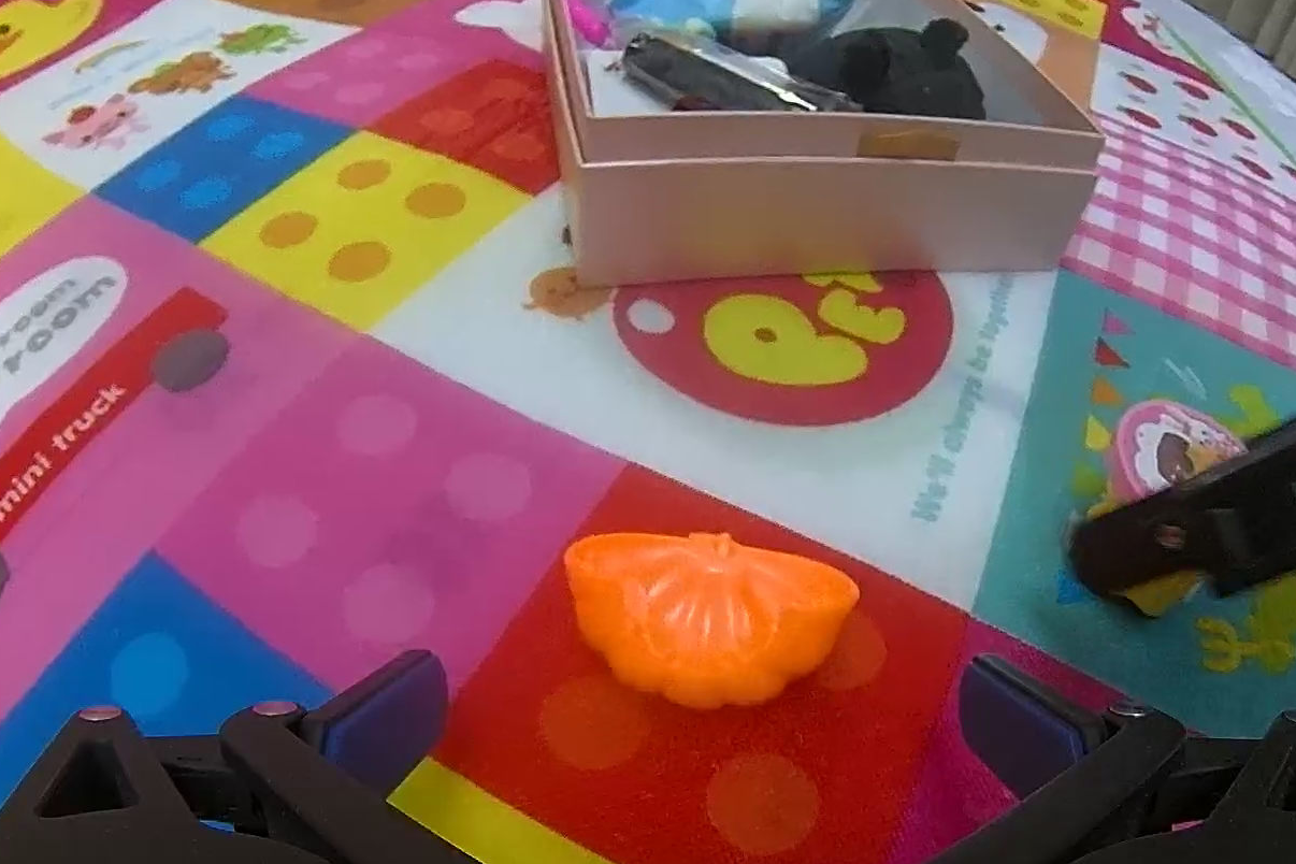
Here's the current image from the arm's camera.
Operator: In 'the orange cup-like toy seen at (700, 621) is ___ the camera than the black plush toy seen at (891, 69)', which phrase, farther from or closer to, would make the sentence right?
Robot: closer to
Operator: Which fits the blank to make this false, closer to or farther from: 'the orange cup-like toy seen at (700, 621) is ___ the camera than the black plush toy seen at (891, 69)'?
Robot: farther from
